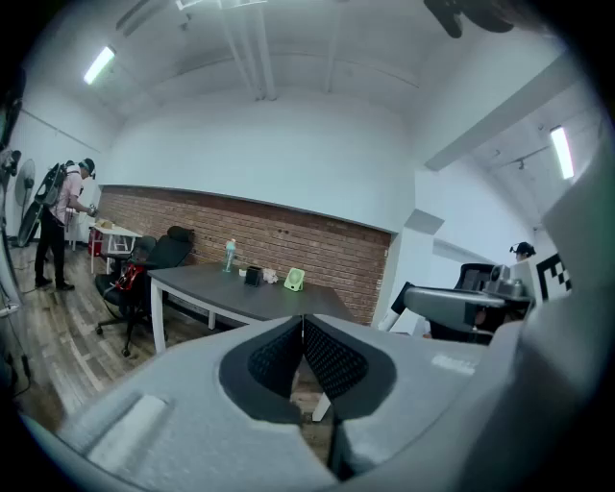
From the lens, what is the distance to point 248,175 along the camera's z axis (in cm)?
131.2

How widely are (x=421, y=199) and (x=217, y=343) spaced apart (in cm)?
160.3

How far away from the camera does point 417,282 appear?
4.035 ft

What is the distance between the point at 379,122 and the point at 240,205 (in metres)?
1.93

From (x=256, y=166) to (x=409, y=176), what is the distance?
157.6 centimetres

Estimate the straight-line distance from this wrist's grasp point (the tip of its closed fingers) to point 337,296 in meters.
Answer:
1.13

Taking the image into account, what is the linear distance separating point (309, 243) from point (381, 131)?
63.26 inches

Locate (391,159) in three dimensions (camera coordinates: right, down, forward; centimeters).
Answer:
(94.4, -93.9, 134.2)

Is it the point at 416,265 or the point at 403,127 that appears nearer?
the point at 416,265

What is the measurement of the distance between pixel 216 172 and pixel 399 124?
2.31 metres

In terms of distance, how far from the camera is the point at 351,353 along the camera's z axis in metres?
0.06

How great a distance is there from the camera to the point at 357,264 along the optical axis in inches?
56.34

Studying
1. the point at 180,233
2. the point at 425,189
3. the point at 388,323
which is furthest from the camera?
the point at 180,233

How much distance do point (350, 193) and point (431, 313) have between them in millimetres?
1367

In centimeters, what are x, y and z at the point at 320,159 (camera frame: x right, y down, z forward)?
(14.0, -85.7, 132.7)

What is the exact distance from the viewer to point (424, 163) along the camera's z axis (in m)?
1.15

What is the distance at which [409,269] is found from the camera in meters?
1.24

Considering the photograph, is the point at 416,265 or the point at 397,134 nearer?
the point at 416,265

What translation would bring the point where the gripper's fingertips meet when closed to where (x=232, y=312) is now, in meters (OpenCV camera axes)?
(-0.335, 0.248, 0.453)

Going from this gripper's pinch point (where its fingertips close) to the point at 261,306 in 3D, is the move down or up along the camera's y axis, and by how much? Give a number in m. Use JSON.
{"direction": "down", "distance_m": 0.256}

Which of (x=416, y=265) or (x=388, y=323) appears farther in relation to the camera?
(x=416, y=265)

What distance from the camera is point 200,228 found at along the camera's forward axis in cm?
142.5

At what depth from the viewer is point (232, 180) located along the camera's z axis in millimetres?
1308

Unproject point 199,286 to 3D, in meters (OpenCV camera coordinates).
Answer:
(-0.581, 0.231, 0.666)

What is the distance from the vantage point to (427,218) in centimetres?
114.8

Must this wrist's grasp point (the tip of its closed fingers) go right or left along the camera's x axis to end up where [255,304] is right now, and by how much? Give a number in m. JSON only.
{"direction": "left", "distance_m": 0.267}

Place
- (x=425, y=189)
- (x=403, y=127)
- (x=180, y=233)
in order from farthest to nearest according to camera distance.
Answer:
(x=403, y=127) → (x=180, y=233) → (x=425, y=189)
